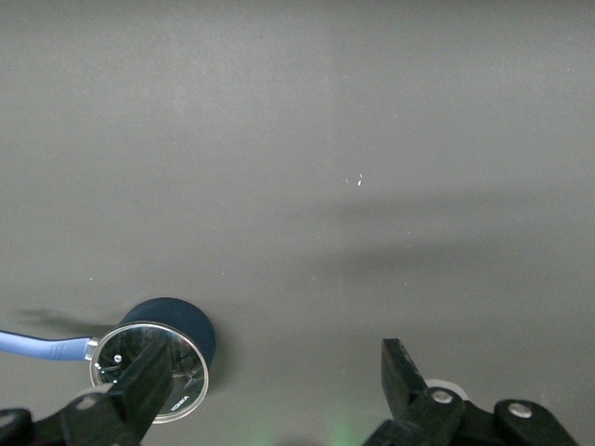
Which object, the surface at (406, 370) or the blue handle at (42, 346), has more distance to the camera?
blue handle at (42, 346)
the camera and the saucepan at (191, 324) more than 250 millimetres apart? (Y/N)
Y
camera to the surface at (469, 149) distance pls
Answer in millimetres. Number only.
519
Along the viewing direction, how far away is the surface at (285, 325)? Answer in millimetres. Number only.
595
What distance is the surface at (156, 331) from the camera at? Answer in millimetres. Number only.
507
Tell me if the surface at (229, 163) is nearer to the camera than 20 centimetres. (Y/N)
N
